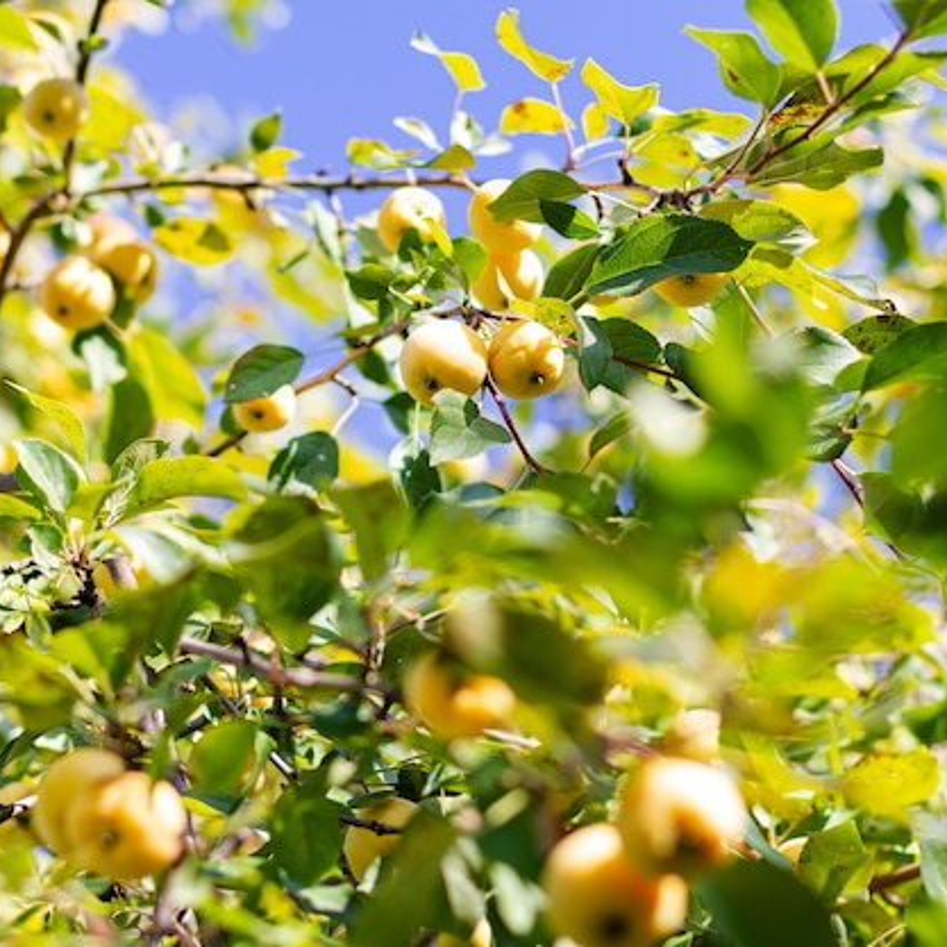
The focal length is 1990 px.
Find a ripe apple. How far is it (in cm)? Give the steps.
Position in the image: (680, 816)
Opposite edges: (618, 818), (746, 814)
Apparent size = √((746 − 618)² + (818 − 814)²) = 128 px
Physical size ≈ 4.0 cm
Depth = focal length × physical size ÷ apparent size = 1990 × 4.0 ÷ 128 = 62.2 cm
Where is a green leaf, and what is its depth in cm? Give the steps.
Position in the image: (664, 253)
Opposite edges: (589, 273), (746, 239)
Apparent size = √((746 − 589)² + (273 − 239)²) = 161 px
Physical size ≈ 7.1 cm
Depth = focal length × physical size ÷ apparent size = 1990 × 7.1 ÷ 161 = 87.8 cm
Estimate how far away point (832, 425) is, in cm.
85.2
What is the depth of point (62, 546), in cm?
91.1
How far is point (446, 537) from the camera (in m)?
0.660
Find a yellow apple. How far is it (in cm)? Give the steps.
Position in the image: (128, 827)
Opposite edges: (66, 855), (182, 807)
Apparent size = √((182 − 66)² + (855 − 807)²) = 126 px
Physical size ≈ 4.4 cm
Depth = focal length × physical size ÷ apparent size = 1990 × 4.4 ÷ 126 = 69.5 cm
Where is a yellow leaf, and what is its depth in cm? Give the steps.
Position in the image: (891, 782)
Opposite edges: (841, 791), (939, 770)
Apparent size = √((939 − 841)² + (791 − 770)²) = 100 px
Physical size ≈ 4.2 cm
Depth = focal length × physical size ÷ apparent size = 1990 × 4.2 ÷ 100 = 83.6 cm
